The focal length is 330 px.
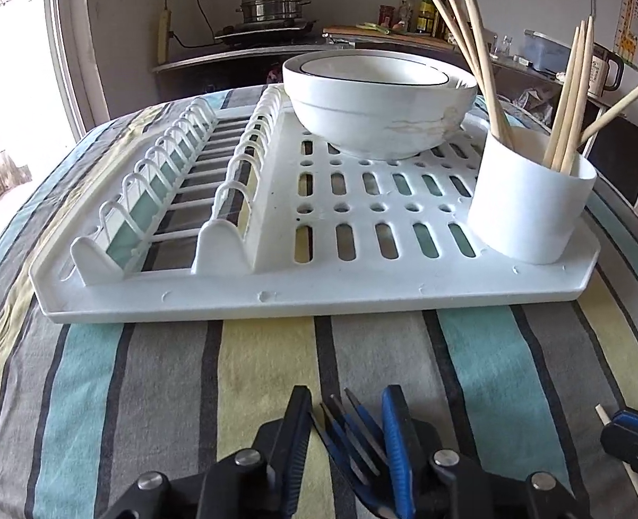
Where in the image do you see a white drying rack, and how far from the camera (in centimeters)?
(297, 292), 14.9 centimeters

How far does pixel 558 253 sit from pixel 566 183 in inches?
2.09

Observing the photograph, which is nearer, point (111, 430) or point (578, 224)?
point (111, 430)

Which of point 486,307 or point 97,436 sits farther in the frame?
point 486,307

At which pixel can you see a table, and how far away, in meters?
(483, 356), 0.132 meters

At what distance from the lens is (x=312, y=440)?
0.362 feet

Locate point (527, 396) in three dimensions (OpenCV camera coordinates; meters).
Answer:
(0.094, 0.059, 0.116)

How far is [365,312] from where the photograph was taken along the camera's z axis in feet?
0.47

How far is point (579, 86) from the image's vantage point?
0.14 m

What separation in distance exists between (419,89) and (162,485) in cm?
22.6

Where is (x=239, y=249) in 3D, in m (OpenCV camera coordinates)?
(-0.037, -0.005, 0.151)

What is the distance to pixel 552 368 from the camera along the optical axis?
0.12 metres

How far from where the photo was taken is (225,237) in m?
0.15

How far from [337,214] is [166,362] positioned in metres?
0.13

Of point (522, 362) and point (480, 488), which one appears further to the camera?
point (522, 362)

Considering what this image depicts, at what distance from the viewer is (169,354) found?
13.8 cm

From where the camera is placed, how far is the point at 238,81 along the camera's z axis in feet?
3.86

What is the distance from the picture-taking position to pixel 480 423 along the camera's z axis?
0.11 meters

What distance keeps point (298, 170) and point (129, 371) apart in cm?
17.8
